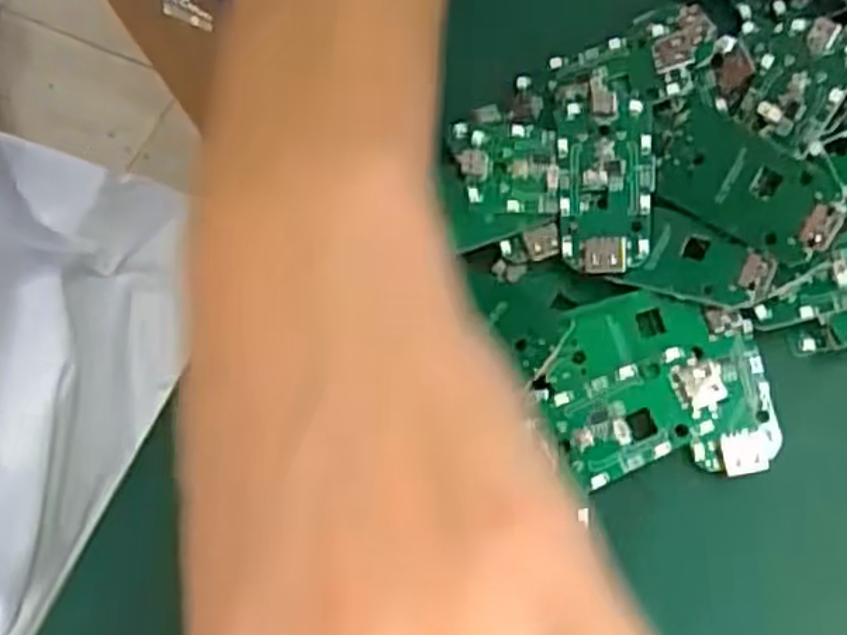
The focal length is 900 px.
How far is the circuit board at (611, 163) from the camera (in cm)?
30.0
